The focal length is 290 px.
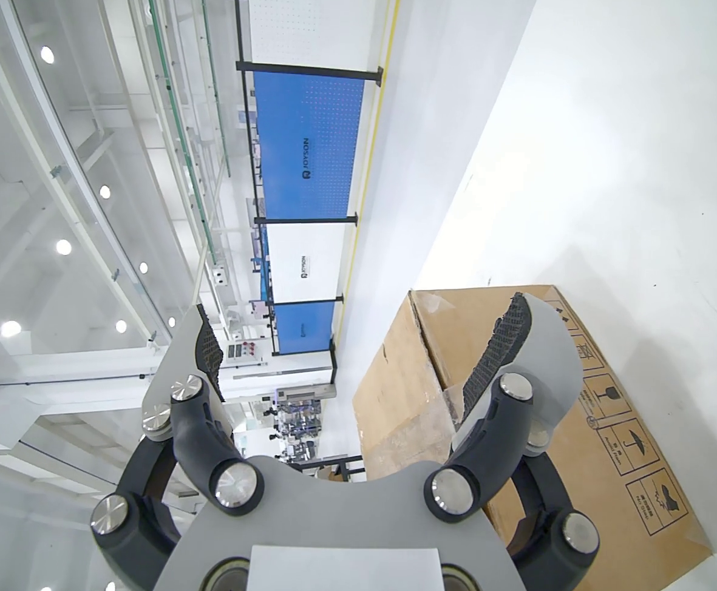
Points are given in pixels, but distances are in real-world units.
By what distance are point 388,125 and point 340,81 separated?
579 mm

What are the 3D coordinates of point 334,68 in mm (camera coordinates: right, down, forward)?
(-212, -1889, 2262)

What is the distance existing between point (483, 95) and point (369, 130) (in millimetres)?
1694

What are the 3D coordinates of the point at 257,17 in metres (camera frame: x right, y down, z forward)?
(-0.747, -2.040, 1.909)

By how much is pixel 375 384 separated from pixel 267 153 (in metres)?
2.848

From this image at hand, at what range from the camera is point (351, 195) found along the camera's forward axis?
3182 mm

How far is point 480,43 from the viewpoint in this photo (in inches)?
47.57

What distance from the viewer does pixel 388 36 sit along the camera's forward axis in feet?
6.899

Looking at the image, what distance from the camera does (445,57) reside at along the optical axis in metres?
1.469

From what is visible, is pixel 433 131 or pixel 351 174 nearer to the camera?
pixel 433 131

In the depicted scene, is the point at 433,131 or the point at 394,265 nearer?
the point at 433,131

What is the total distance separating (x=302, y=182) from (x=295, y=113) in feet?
2.162

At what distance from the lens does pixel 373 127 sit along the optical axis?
2.666 m

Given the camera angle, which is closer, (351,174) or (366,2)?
(366,2)

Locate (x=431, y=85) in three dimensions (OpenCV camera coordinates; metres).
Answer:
(0.430, -1.270, 1.645)

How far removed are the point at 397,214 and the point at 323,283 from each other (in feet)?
6.818

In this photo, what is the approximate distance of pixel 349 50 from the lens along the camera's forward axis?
219.1 centimetres

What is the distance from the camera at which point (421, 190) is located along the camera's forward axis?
1.859 meters

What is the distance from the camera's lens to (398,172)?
220.1 cm

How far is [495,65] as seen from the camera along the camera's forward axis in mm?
1136

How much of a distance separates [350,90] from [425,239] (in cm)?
162.4
